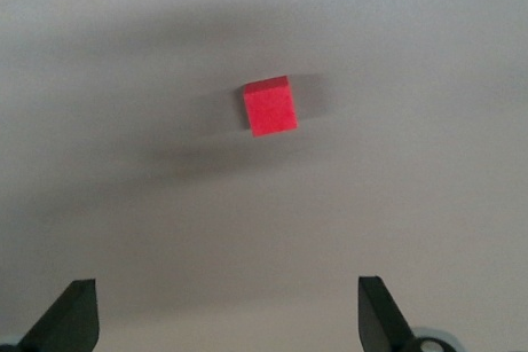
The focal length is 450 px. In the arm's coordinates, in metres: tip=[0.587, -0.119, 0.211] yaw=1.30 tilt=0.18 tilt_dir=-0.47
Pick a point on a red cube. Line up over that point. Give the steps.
Red cube: pixel (269, 104)
Going straight down, the gripper lands at: (249, 132)
Offset right in the picture ≈ 0.016 m
Offset up in the picture ≈ 0.021 m
Picture right, in the arm's axes = (cos(yaw), sin(yaw)) = (cos(1.30), sin(1.30)) = (0.267, 0.964)
Picture up, in the arm's axes = (-sin(yaw), cos(yaw)) = (-0.964, 0.267)
Move = offset right * picture right + offset up * picture up = 0.016 * (0.267, 0.964) + 0.021 * (-0.964, 0.267) = (-0.016, 0.021) m
New position = tip + move = (0.587, -0.119) + (-0.016, 0.021) = (0.571, -0.098) m
Length of the move = sqrt((-0.016)^2 + 0.021^2) = 0.026 m
Lined up before the move (within 0.02 m)? 0.026 >= 0.02, so no
